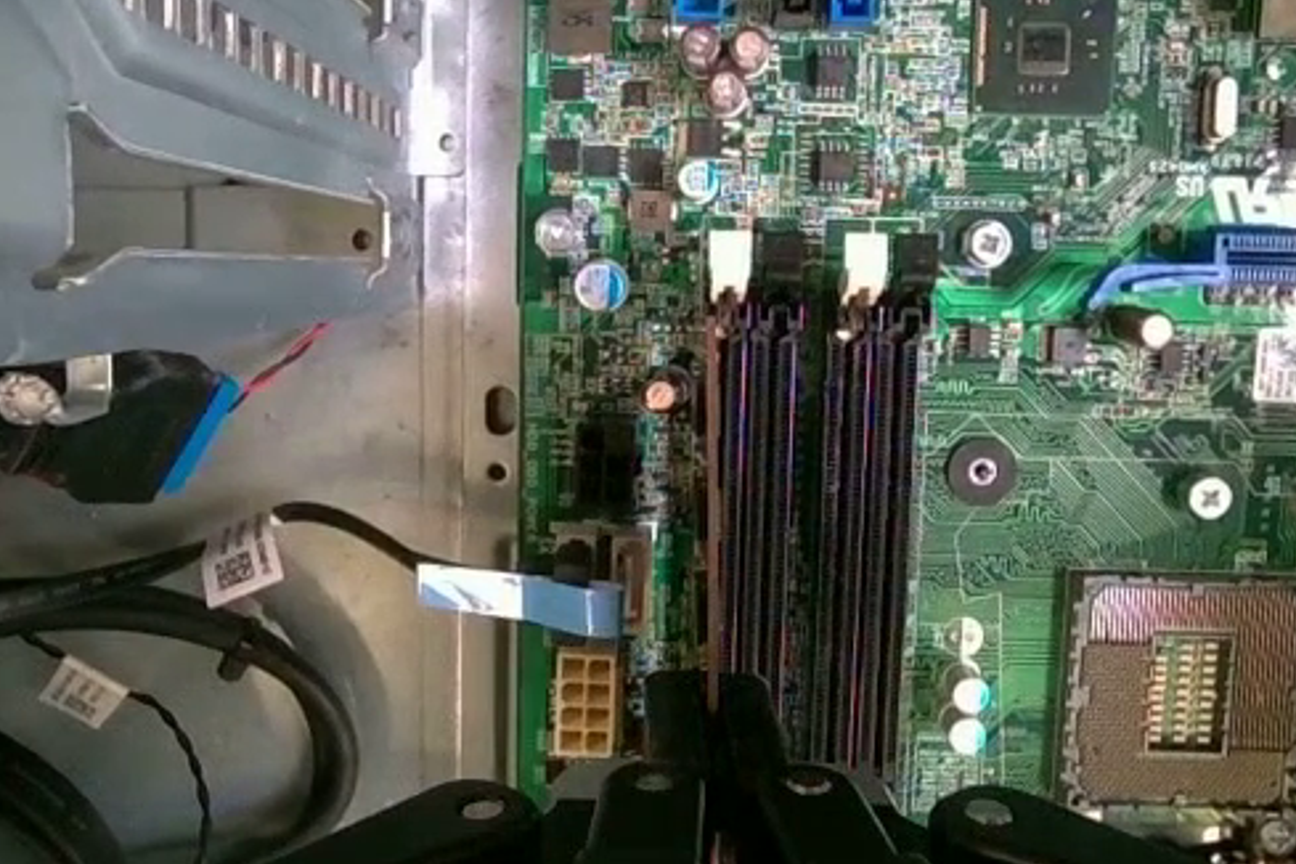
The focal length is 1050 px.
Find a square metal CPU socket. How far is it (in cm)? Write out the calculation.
Pixel: (1188, 663)
Endpoints: (1186, 803), (1195, 575)
Apparent span = sqrt((1195 - 1186)^2 + (803 - 575)^2) = 228 px
Physical span ≈ 4.2 cm
Depth = focal length * physical span / apparent span = 1050 * 4.2 / 228 = 19.3 cm
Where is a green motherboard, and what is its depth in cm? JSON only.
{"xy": [1188, 412], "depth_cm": 18.1}
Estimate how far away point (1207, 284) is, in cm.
17.7
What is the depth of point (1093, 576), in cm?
18.3
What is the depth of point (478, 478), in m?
0.199
